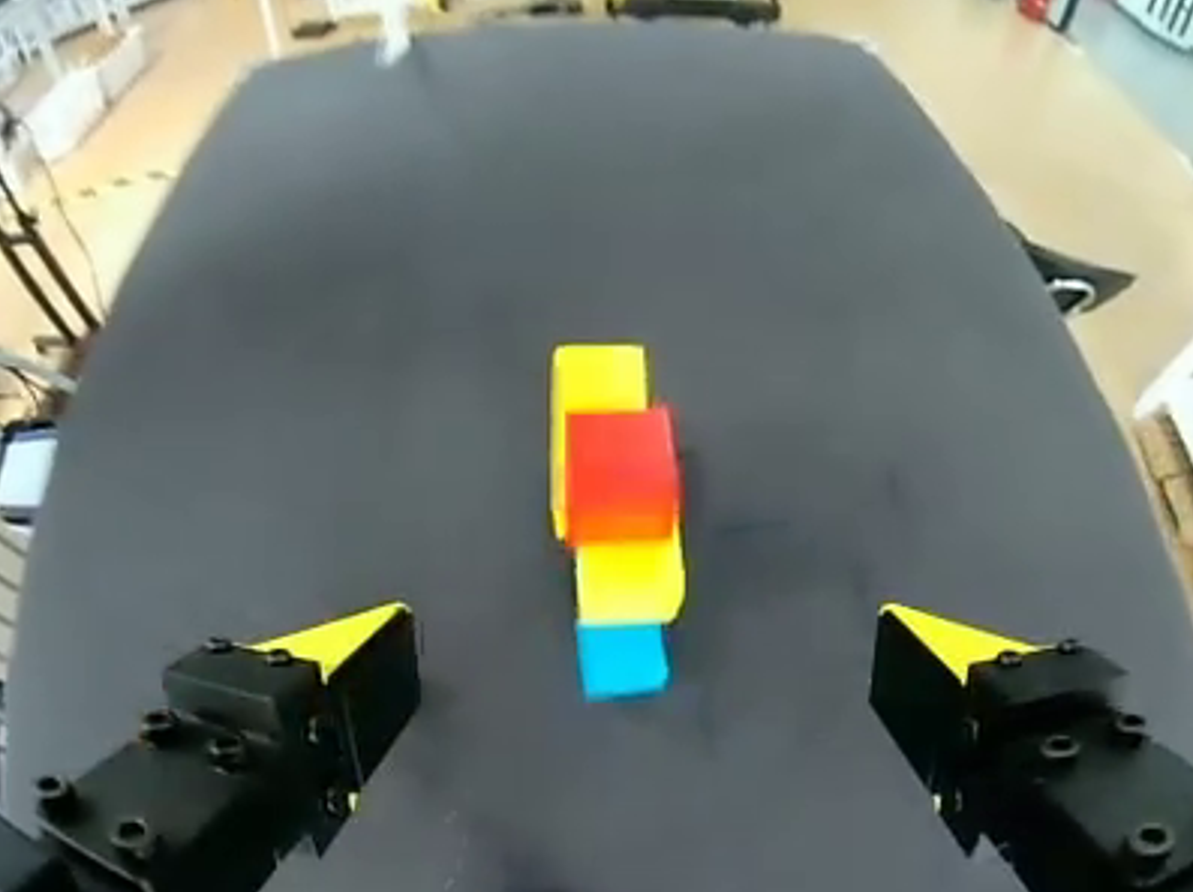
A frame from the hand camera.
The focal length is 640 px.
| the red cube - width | 29 mm |
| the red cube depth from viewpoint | 161 mm |
